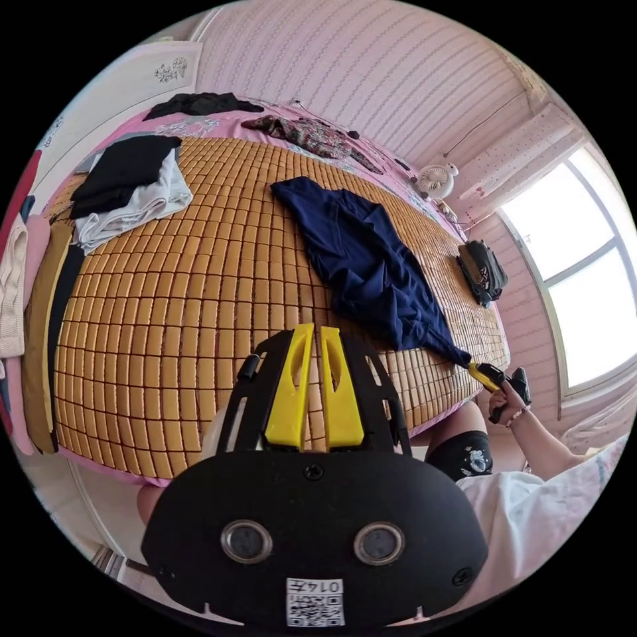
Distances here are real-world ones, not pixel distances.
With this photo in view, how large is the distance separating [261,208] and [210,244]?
0.139m

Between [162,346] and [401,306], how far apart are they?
16.48 inches

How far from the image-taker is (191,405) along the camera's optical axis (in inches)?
7.14

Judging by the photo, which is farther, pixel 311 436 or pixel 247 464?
pixel 311 436

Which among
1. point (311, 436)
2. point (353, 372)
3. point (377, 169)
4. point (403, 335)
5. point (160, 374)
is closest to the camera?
point (353, 372)

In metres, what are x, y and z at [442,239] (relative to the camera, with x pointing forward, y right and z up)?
(0.756, 0.600, 0.416)

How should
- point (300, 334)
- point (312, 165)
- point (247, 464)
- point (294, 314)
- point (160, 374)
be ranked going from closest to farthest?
point (247, 464) → point (300, 334) → point (160, 374) → point (294, 314) → point (312, 165)

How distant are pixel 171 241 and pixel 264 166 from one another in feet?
1.094

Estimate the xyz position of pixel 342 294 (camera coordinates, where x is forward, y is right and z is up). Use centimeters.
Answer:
(31.3, 3.4, 4.9)

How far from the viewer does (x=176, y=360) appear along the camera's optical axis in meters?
0.188

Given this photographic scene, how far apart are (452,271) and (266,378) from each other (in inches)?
33.55

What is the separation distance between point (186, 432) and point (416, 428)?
1.323 feet

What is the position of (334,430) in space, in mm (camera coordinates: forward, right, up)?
(63, 4, -40)

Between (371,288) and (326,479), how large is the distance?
13.06 inches

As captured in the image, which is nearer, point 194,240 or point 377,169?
point 194,240

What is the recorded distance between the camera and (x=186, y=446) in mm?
160

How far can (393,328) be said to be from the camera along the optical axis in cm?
30.0

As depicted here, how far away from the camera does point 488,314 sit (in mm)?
761

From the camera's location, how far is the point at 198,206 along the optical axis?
26.2cm

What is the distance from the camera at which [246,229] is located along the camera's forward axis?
0.293 meters

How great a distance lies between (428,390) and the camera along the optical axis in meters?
0.358

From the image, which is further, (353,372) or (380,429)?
(353,372)

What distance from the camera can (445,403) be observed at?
1.227 ft
